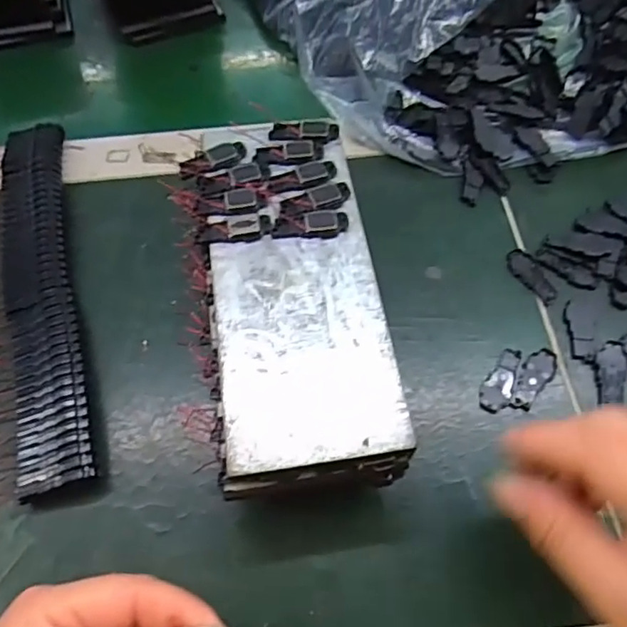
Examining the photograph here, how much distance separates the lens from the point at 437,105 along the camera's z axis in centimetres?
39.1

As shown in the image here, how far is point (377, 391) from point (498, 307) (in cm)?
12.4

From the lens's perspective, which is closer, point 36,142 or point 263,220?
point 263,220

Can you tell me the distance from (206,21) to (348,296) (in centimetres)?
32.8

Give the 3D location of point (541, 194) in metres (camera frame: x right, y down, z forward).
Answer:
(0.153, -0.080, 0.376)

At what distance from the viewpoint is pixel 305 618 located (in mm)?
256

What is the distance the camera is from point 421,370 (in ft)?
1.03

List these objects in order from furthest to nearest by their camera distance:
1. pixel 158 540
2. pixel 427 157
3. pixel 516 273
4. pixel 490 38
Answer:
pixel 490 38 → pixel 427 157 → pixel 516 273 → pixel 158 540

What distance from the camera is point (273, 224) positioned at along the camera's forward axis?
0.29 m

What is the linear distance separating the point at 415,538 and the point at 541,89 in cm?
32.2

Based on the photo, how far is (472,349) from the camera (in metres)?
0.32

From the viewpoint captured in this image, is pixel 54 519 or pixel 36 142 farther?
pixel 36 142

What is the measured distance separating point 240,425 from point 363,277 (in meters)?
0.09

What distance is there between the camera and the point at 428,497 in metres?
0.28

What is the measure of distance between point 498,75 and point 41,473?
15.95 inches

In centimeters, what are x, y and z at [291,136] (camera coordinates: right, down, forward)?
(-1.3, -10.1, 32.0)

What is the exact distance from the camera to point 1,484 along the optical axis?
279 mm

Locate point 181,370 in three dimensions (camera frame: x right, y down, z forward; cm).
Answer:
(-7.4, 3.2, 31.6)

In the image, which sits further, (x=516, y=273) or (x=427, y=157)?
(x=427, y=157)

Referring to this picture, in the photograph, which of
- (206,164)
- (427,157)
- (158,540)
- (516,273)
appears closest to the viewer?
(158,540)

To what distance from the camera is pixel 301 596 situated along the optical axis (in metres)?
0.26

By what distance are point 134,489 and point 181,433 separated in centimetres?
3.6

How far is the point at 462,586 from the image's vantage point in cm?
26.3
